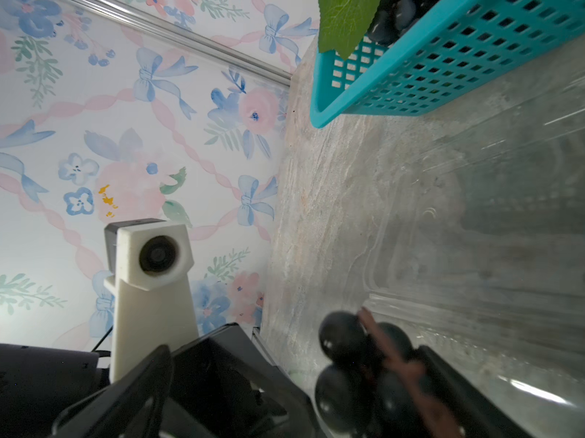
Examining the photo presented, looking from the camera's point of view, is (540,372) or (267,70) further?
(267,70)

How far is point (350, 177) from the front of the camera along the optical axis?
0.384 meters

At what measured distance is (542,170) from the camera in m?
0.159

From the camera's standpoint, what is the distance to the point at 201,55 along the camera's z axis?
0.720m

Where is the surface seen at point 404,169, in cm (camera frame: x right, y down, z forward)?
(13.0, -5.4, 28.1)

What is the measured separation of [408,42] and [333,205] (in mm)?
286

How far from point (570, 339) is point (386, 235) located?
0.169m

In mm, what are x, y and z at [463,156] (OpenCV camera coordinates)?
(153, -52, 213)

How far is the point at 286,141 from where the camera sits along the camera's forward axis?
781mm

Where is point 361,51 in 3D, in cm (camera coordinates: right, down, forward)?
(6.7, -15.1, 23.4)

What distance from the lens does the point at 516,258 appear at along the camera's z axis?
0.167 metres

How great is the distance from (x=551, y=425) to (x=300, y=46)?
2.642 feet

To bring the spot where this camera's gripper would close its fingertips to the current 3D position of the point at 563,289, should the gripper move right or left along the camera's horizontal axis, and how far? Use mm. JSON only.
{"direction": "right", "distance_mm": 160}

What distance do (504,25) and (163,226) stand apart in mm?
218

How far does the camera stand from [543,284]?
5.95 inches

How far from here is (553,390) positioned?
14.0 cm

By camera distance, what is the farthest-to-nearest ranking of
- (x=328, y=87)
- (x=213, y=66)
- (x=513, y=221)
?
(x=213, y=66), (x=328, y=87), (x=513, y=221)

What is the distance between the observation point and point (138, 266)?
0.374 feet

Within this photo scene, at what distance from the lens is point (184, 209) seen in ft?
2.314

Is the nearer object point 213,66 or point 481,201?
point 481,201

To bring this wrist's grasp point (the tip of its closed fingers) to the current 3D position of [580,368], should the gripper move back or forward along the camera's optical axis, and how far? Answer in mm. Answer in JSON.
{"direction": "forward", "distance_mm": 38}

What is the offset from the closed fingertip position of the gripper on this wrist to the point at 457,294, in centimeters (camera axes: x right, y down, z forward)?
(13.5, 0.9, 10.6)

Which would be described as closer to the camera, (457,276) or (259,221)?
(457,276)

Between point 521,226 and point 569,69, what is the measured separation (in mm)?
97

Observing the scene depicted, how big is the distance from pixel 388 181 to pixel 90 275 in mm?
726

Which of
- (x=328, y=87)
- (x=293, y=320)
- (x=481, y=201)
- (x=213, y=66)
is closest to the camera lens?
(x=481, y=201)

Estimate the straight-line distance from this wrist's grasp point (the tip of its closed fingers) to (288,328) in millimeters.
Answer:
449
